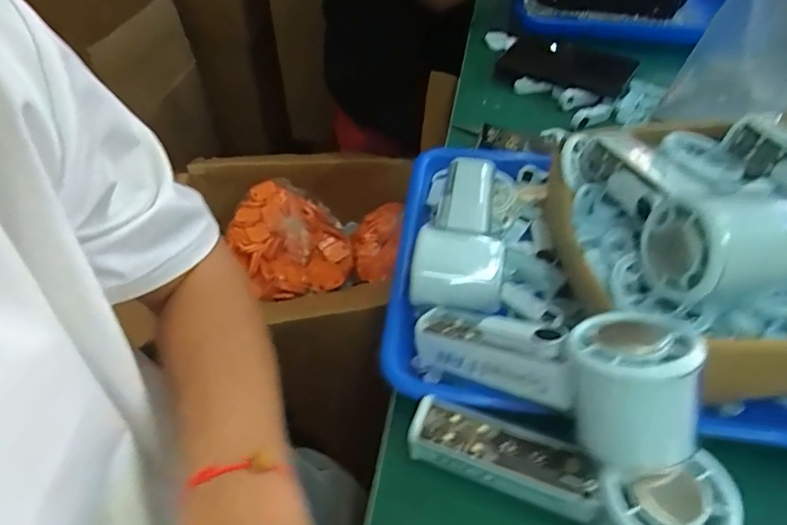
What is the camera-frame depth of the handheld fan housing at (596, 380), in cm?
27.2
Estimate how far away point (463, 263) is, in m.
0.32
